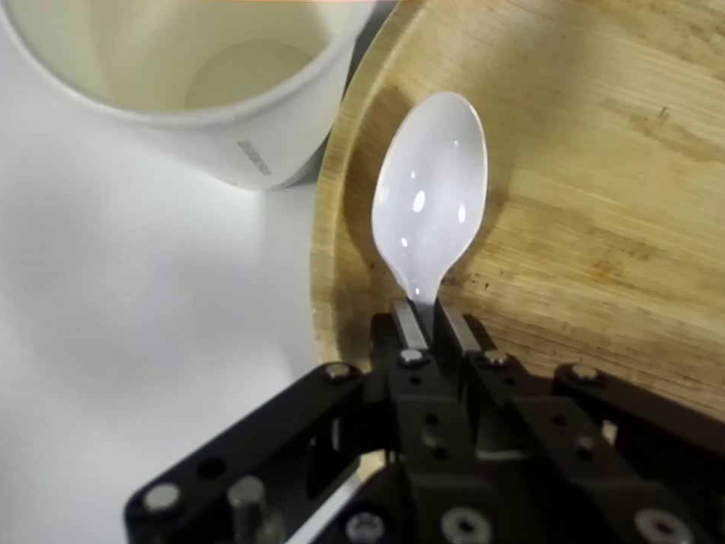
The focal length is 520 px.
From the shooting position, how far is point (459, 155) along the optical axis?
0.162 meters

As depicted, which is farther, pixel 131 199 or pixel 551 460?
pixel 131 199

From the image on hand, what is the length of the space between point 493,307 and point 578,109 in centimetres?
6.8

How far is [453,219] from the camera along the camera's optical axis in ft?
0.540

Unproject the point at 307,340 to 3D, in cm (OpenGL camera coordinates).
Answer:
(-1.8, -2.3, -17.1)

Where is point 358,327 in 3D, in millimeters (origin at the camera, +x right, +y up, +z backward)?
(-2, -18, -167)

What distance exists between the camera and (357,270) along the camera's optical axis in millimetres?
167

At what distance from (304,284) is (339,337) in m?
0.023

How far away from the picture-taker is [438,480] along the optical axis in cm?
8.0

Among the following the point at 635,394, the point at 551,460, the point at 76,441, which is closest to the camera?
the point at 551,460

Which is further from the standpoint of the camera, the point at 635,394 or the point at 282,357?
the point at 282,357

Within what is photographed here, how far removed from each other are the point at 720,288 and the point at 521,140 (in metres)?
0.078

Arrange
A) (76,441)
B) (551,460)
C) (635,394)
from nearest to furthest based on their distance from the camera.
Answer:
1. (551,460)
2. (635,394)
3. (76,441)

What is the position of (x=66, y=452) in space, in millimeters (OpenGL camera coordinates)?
(-98, -60, -164)

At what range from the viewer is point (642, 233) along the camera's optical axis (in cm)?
17.3

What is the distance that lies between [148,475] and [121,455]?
1.1cm

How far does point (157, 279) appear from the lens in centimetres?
17.1

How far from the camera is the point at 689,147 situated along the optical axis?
0.564 feet

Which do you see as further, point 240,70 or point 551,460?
point 240,70

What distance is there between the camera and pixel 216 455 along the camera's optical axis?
3.55 inches

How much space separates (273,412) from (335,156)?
0.268ft

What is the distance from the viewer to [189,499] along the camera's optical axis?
80mm

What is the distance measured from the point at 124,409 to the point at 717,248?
0.199 meters
